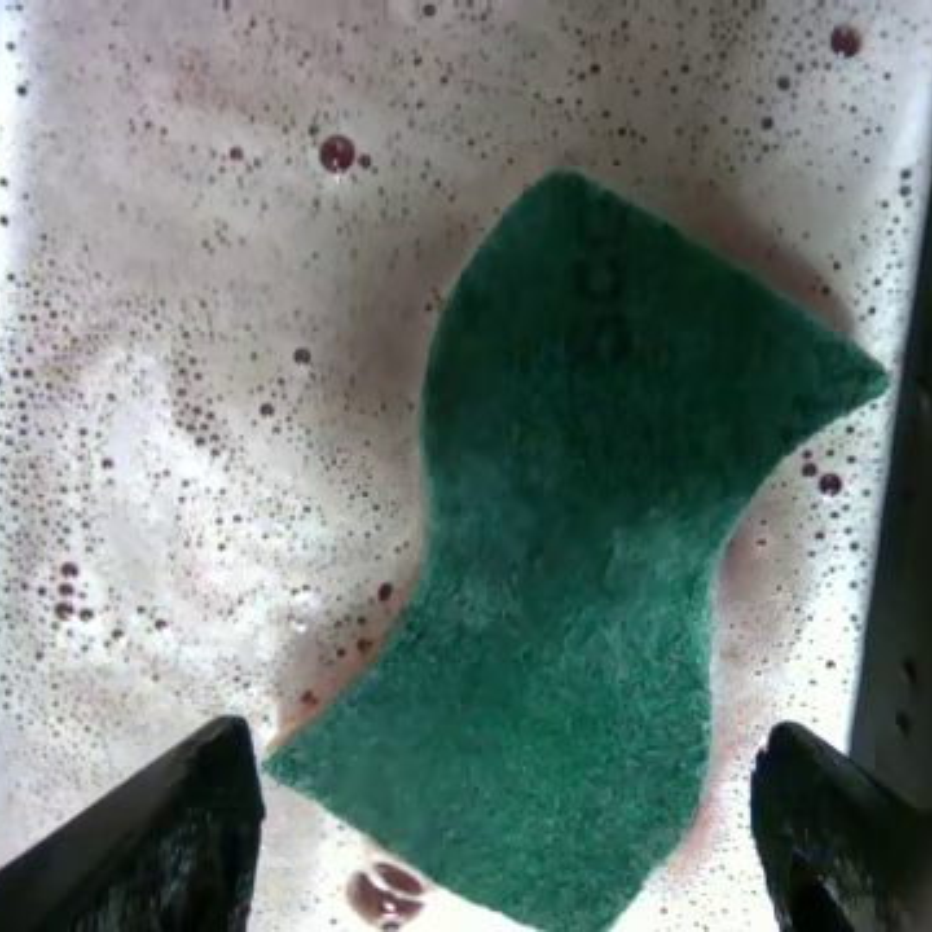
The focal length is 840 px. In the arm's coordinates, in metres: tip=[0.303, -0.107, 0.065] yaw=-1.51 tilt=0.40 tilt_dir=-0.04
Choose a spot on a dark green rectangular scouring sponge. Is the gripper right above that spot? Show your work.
Dark green rectangular scouring sponge: pixel (578, 596)
Going straight down, the gripper lands at: (491, 659)
Gap right in the image ≈ 0.014 m
Gap up in the image ≈ 0.011 m
Image right, in the arm's axes = (cos(yaw), sin(yaw)) = (cos(-1.51), sin(-1.51)) = (0.061, -0.998)
Image up, in the arm's axes = (-sin(yaw), cos(yaw)) = (0.998, 0.061)
Move = gap right × image right + gap up × image up = 0.014 × (0.061, -0.998) + 0.011 × (0.998, 0.061) = (0.012, -0.013) m
Target = tip + move = (0.303, -0.107) + (0.012, -0.013) = (0.315, -0.120) m
Length of the move = √(0.012² + (-0.013)²) = 0.018 m
Lined up (within 0.02 m)? 0.018 < 0.02, so yes
